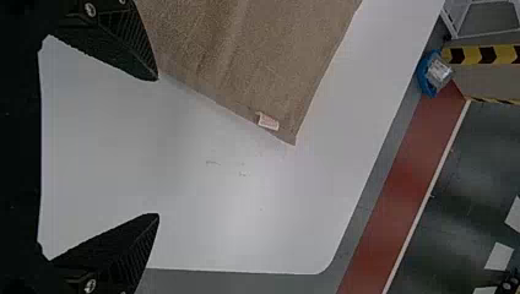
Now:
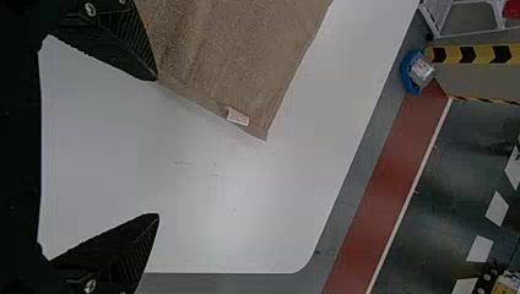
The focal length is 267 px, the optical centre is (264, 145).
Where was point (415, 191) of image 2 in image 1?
[431, 195]
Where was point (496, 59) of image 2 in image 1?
[517, 59]
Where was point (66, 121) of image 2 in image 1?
[111, 127]
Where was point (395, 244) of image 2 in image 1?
[410, 249]
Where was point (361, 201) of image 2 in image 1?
[375, 204]
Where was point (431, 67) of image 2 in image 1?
[448, 69]
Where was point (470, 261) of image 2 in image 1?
[488, 269]
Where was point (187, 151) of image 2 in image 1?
[219, 155]
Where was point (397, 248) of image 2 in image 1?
[413, 252]
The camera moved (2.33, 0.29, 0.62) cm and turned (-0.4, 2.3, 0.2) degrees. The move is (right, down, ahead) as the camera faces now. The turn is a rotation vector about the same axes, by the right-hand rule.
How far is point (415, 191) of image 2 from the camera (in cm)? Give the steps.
Match in image 1: (431, 195)
Lens distortion: small
Without the rotation = (431, 195) rotated by (0.4, -2.3, -0.2) degrees = (416, 191)
Parallax in x = 416 - 415 = 1 px, too small to triangulate
Estimated depth ≈ 278.5 cm
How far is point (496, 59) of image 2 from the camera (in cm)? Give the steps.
Match in image 1: (517, 59)
Lens distortion: small
Without the rotation = (517, 59) rotated by (0.4, -2.3, -0.2) degrees = (498, 59)
Parallax in x = 498 - 496 = 2 px, too small to triangulate
Estimated depth ≈ 179.2 cm
